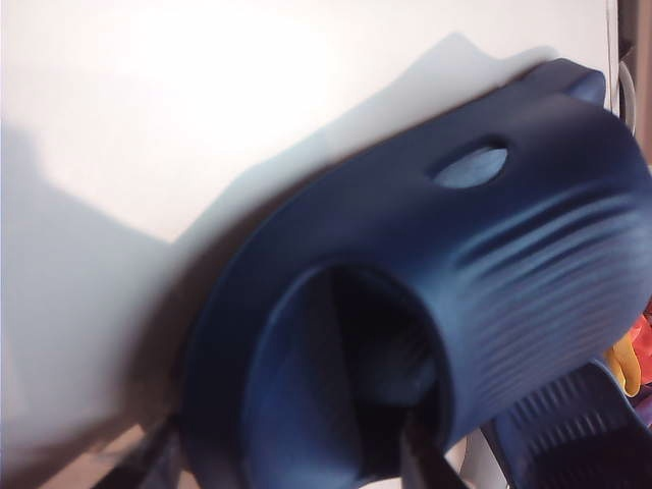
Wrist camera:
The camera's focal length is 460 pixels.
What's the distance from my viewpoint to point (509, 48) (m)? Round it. 0.21
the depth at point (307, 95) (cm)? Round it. 12
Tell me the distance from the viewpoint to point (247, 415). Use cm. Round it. 10
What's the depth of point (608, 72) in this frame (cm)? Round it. 35
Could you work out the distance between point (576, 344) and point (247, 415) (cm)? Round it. 10
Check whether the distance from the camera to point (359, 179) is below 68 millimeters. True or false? False.
